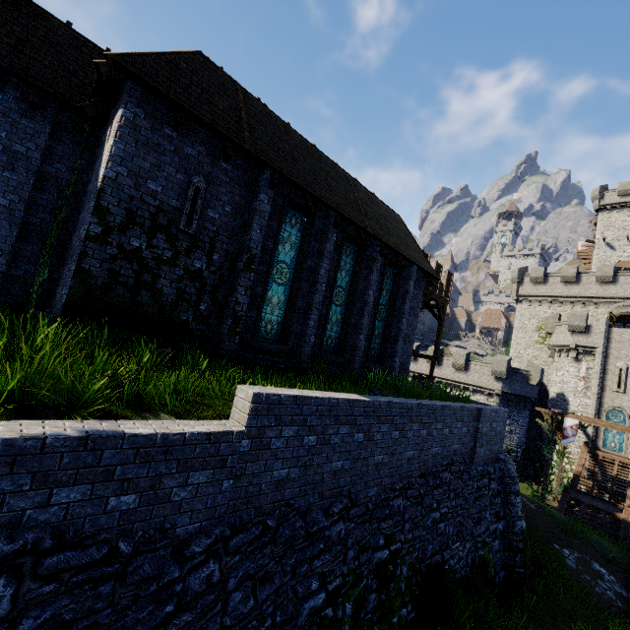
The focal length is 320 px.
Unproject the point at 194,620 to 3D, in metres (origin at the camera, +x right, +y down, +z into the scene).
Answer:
(-1.67, 4.23, 4.36)

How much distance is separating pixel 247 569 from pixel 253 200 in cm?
905

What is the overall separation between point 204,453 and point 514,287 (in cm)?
4445

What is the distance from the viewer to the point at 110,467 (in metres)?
3.72

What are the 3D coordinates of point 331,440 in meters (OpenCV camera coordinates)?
(0.33, 2.52, 6.32)

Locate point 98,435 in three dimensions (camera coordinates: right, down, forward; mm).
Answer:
(-2484, 1386, 3621)

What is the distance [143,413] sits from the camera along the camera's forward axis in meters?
4.86

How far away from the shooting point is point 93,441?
141 inches

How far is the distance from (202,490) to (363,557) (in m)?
4.66

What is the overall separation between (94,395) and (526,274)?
45740 millimetres

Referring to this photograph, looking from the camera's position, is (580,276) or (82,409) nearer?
(82,409)

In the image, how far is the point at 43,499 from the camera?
3326 millimetres

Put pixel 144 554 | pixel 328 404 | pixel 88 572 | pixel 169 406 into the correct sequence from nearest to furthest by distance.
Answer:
1. pixel 88 572
2. pixel 144 554
3. pixel 169 406
4. pixel 328 404

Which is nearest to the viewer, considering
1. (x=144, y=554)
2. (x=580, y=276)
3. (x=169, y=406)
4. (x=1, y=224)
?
(x=144, y=554)

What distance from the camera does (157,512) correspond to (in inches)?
162

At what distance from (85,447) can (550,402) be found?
41389 millimetres

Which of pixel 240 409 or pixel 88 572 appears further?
pixel 240 409

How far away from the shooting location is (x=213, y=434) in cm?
458

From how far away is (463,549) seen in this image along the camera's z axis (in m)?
10.2

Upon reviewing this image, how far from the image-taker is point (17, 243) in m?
8.51

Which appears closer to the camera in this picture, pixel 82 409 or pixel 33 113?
pixel 82 409

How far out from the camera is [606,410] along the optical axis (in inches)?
1144

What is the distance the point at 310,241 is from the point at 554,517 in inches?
794
